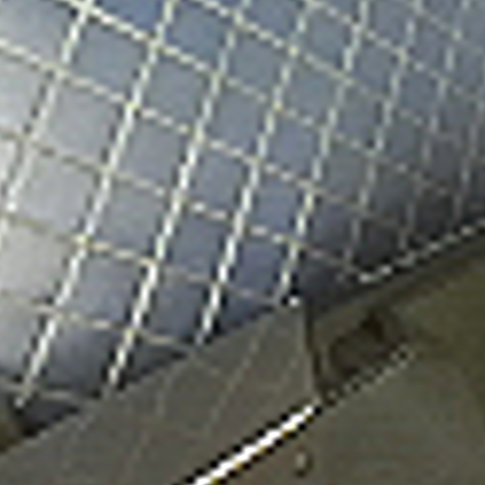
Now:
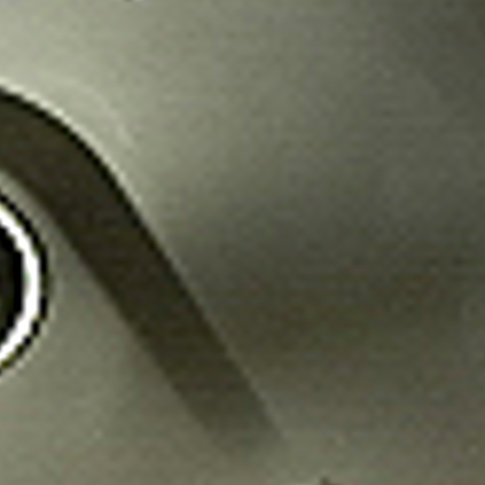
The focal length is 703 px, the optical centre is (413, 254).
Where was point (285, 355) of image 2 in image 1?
out of view
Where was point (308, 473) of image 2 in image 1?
out of view
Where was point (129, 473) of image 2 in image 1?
out of view
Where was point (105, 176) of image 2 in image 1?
out of view
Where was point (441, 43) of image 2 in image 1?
out of view
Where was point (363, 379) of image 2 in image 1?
out of view
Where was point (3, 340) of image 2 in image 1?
out of view
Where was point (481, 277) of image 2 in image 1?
out of view
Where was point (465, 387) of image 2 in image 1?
out of view
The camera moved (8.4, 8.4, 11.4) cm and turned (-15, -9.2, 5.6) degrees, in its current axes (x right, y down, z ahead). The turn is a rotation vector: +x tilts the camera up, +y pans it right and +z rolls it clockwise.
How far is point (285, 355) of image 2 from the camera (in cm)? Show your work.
In image 1: out of view, so can't triangulate
Estimated depth ≈ 20.2 cm
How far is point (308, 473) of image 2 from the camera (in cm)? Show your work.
In image 1: out of view, so can't triangulate
Estimated depth ≈ 20.6 cm
